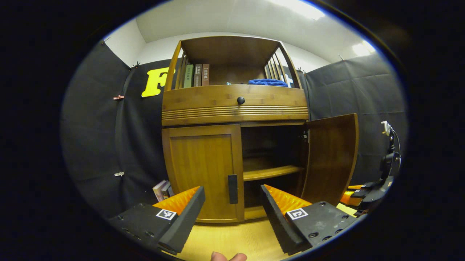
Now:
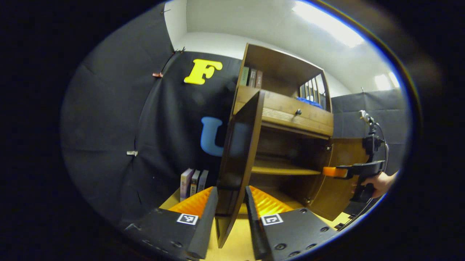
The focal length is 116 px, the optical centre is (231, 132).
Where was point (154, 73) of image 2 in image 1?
[115, 97]
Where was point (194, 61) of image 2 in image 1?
[148, 72]
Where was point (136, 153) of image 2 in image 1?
[122, 174]
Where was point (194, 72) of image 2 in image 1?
[149, 84]
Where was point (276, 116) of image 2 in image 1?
[211, 113]
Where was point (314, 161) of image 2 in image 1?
[293, 153]
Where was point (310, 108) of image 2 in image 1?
[263, 90]
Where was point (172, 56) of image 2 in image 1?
[128, 74]
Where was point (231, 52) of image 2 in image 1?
hidden
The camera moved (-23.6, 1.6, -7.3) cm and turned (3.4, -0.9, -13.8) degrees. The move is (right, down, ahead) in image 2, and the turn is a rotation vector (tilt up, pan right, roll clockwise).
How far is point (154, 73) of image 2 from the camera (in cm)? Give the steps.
Same point in image 1: (115, 97)
Lens distortion: too large to triangulate
Depth ~ 66.8 cm
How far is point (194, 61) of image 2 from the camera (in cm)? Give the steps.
Same point in image 1: (148, 72)
Lens distortion: too large to triangulate
Depth ~ 84.0 cm
